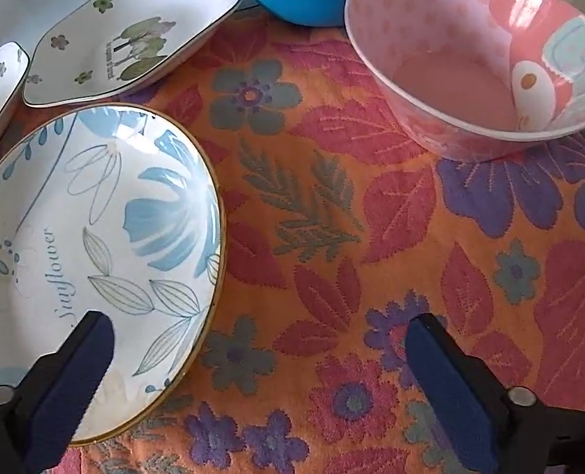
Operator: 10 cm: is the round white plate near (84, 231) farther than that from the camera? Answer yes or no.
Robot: Yes.
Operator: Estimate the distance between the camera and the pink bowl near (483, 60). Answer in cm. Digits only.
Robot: 20.8
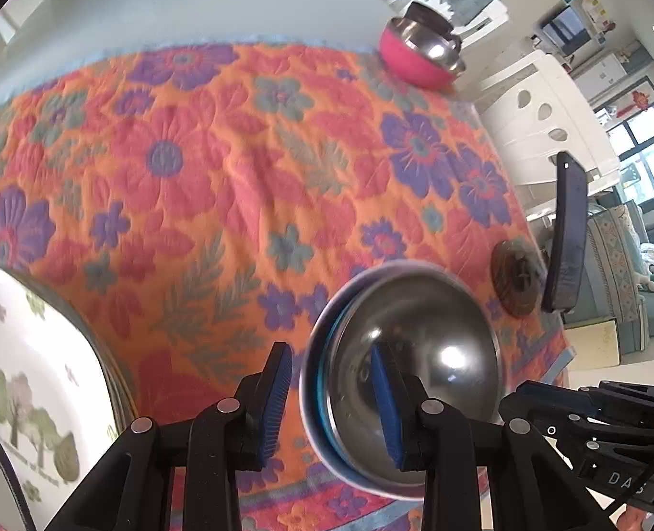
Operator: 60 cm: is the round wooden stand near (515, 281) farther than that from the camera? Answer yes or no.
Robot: No.
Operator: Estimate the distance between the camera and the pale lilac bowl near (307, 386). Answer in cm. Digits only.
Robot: 12.4
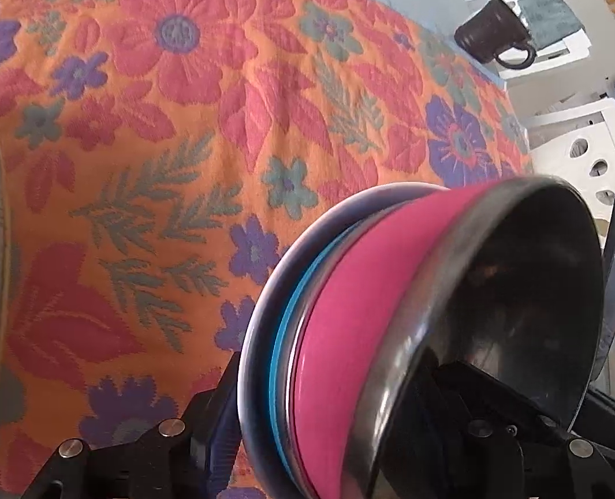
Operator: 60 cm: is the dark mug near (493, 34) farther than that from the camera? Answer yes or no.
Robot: No.
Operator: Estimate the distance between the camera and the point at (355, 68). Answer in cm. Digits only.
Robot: 24.4
